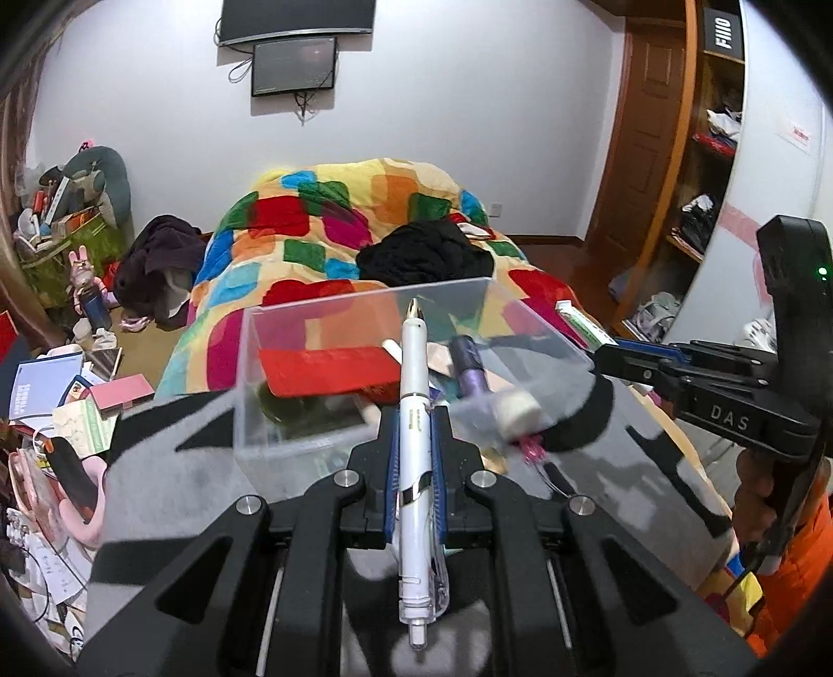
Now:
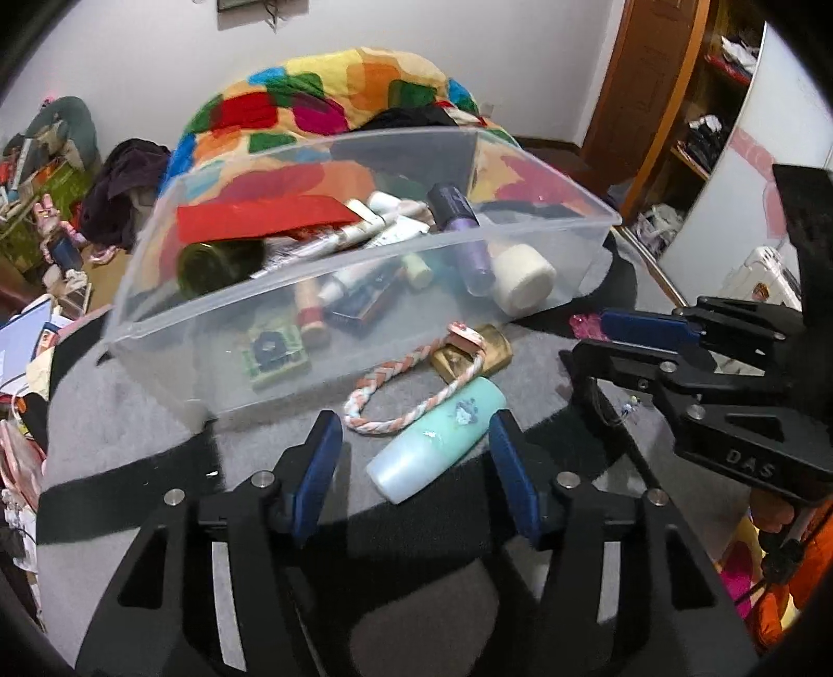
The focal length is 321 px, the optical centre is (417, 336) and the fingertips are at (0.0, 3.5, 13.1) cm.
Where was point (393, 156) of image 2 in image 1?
[417, 296]
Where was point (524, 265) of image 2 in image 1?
[517, 409]
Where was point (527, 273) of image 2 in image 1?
[519, 413]
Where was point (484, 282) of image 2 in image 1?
[487, 421]
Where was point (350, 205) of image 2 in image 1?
[386, 346]
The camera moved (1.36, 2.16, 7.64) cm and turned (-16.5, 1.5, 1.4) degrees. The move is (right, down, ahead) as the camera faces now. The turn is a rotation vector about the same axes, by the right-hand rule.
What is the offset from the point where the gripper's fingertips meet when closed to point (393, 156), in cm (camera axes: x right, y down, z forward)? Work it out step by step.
Same point in image 1: (417, 296)
Lens distortion: too large to triangulate
Depth by eye ≈ 22.7 cm
Right of the camera ≈ -1.9 cm
Down from the camera ≈ -14.4 cm
Offset = (right, down, depth) − fingertips = (-1.9, -14.4, 22.7) − (0.0, 3.5, 13.1) = (-1.9, -17.9, 9.6) cm
Would closing now pinch that exact spot? no
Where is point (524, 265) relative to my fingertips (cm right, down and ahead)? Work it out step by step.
Same point in image 1: (517, 409)
Lens distortion: too large to triangulate
Depth by eye ≈ 15.0 cm
Right of the camera ≈ 5.3 cm
Down from the camera ≈ -3.5 cm
Offset = (right, down, depth) − fingertips = (5.3, -3.5, 15.0) − (0.0, 3.5, 13.1) = (5.3, -7.0, 1.9) cm
Would closing now pinch that exact spot? no
